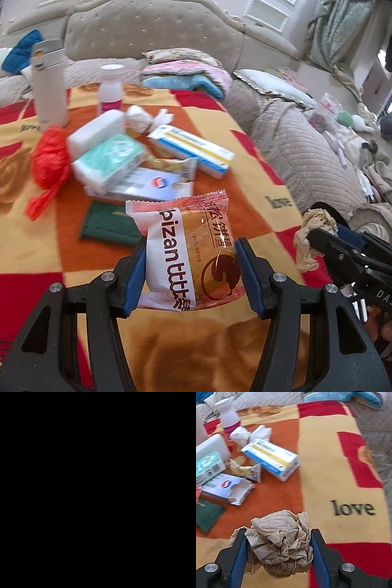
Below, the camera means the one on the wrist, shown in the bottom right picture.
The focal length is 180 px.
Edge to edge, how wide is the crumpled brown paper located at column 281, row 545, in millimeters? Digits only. 38
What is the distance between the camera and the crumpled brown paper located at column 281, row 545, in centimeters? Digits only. 10.3
